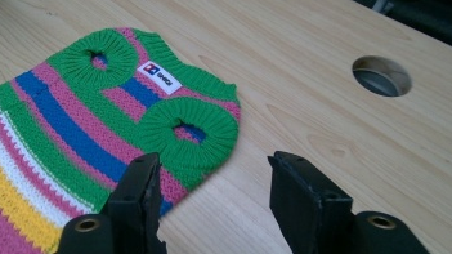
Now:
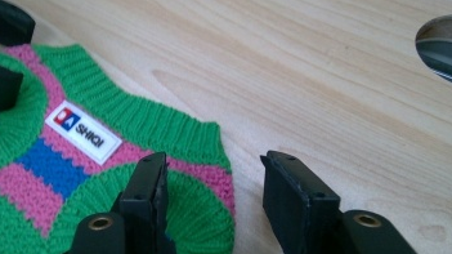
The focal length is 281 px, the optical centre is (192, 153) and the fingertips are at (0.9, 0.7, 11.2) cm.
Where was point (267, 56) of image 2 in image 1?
[267, 59]
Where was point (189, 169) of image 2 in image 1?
[217, 103]
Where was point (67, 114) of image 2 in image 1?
[152, 66]
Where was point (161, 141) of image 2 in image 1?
[203, 88]
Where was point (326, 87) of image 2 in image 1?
[297, 79]
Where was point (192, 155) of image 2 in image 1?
[220, 96]
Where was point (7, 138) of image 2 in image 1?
[114, 74]
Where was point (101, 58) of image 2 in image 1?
[168, 44]
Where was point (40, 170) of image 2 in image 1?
[133, 92]
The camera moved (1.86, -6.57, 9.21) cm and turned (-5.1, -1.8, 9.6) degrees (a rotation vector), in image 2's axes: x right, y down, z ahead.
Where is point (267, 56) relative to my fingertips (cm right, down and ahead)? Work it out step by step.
In image 1: (267, 59)
Lens distortion: small
With the camera's turn undone = (267, 59) rotated by (5.1, 1.8, -9.6) degrees = (260, 17)
Disparity in y = 17 - 56 = -39 px
Pixels from centre = 17 - 153 = -136 px
Depth = (focal length × move down - pixels from centre × move ahead) / disparity = (281 × (-6.57) - (-136) × 9.21) / (-39) = (-1846.17 - (-1252.56)) / (-39) = -593.61 / (-39) = 15.2 cm
Right of the camera = (x - centre x) × depth / focal length = (267 - 192) × 15.2 / 281 = 4.1 cm
Down from the camera = (y - centre y) × depth / focal length = (56 - 153) × 15.2 / 281 = -5.2 cm
From the fingertips = (right, down, depth) - fingertips = (4.1, -5.2, 15.2) - (0.9, 0.7, 11.2) = (3.2, -5.9, 4.0) cm
Would closing now pinch that exact spot? no
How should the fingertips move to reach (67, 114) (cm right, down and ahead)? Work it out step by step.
In image 1: (152, 66)
Lens distortion: small
With the camera's turn undone = (152, 66) rotated by (5.1, 1.8, -9.6) degrees = (143, 46)
Disparity in x = 143 - 67 = 76 px
Pixels from centre = 143 - 192 = -49 px
Depth = (focal length × move right - pixels from centre × move ahead) / disparity = (281 × 1.86 - (-49) × 9.21) / 76 = (522.66 - (-451.29)) / 76 = 973.95 / 76 = 12.8 cm
Right of the camera = (x - centre x) × depth / focal length = (67 - 192) × 12.8 / 281 = -5.7 cm
Down from the camera = (y - centre y) × depth / focal length = (114 - 153) × 12.8 / 281 = -1.8 cm
From the fingertips = (right, down, depth) - fingertips = (-5.7, -1.8, 12.8) - (0.9, 0.7, 11.2) = (-6.6, -2.5, 1.6) cm
Would closing now pinch that exact spot? no
